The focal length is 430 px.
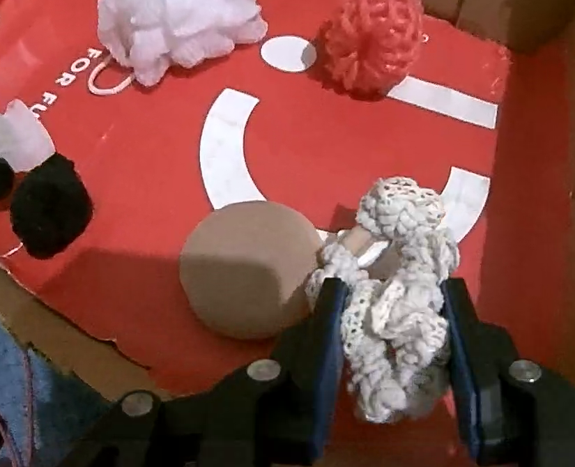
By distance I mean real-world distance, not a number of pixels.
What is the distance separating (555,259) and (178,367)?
0.14 meters

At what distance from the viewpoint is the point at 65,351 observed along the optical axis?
0.376 feet

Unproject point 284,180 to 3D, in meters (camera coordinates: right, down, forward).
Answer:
(-0.002, -0.022, 0.181)

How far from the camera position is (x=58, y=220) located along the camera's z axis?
0.484 ft

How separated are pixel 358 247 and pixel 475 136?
10.2 cm

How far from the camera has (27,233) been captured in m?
0.15

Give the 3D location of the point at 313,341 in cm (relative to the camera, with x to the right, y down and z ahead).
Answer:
(0.5, 2.4, 9.3)

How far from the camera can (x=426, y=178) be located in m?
0.18

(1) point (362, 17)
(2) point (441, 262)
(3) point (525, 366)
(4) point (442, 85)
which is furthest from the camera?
(4) point (442, 85)

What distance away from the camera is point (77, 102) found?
207 mm

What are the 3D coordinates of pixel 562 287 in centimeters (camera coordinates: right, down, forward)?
(9.1, 2.1, 12.2)

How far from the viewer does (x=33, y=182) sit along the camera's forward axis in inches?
5.83

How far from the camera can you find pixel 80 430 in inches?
5.26

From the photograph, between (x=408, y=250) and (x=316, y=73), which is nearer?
(x=408, y=250)

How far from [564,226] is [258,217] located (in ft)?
0.38

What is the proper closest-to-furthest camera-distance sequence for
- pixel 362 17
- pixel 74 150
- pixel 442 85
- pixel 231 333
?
pixel 231 333
pixel 362 17
pixel 74 150
pixel 442 85

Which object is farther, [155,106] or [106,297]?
[155,106]

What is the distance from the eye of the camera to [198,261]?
153mm

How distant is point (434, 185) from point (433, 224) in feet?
0.17

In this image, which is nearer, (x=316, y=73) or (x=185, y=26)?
(x=185, y=26)

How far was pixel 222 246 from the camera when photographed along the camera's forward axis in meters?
0.15

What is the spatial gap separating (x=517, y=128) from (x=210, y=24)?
16.3 cm

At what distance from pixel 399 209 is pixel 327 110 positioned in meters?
0.09
